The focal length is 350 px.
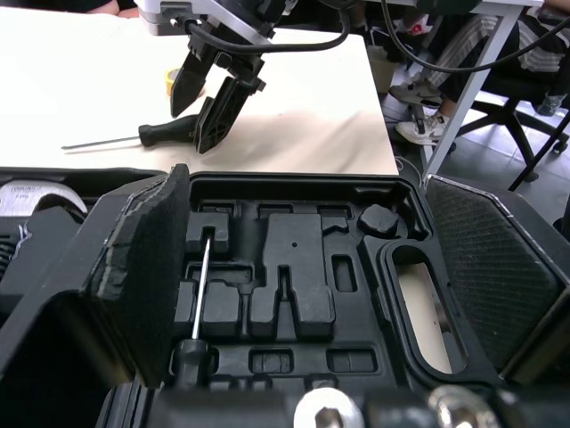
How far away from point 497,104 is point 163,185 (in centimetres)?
157.4

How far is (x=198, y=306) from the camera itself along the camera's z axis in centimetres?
20.5

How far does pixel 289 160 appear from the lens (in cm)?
35.9

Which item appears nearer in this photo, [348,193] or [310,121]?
[348,193]

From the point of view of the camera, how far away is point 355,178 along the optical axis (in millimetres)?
277

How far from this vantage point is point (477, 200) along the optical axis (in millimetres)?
77

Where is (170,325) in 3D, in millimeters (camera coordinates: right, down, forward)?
(-26, 26, 80)

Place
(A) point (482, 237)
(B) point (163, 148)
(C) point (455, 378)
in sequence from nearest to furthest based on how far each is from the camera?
(A) point (482, 237), (C) point (455, 378), (B) point (163, 148)

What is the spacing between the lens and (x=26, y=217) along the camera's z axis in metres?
0.238

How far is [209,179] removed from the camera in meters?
0.270

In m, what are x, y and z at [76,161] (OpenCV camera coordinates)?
(-0.207, -0.051, 0.347)

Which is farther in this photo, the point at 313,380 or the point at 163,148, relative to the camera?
the point at 163,148

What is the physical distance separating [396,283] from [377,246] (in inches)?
1.36

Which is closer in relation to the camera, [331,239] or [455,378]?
[455,378]

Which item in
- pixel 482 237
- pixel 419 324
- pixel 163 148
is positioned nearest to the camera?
pixel 482 237

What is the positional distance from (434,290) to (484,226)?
0.568 feet

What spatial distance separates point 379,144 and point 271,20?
18.4 centimetres

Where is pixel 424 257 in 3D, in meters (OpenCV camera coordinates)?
(0.092, 0.029, 0.230)

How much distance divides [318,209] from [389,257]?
0.075 m

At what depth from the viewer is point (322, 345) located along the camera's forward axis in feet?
0.672

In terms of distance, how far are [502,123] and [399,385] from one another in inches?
57.52

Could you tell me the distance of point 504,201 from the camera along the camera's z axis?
7.2 centimetres

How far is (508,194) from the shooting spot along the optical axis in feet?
0.244
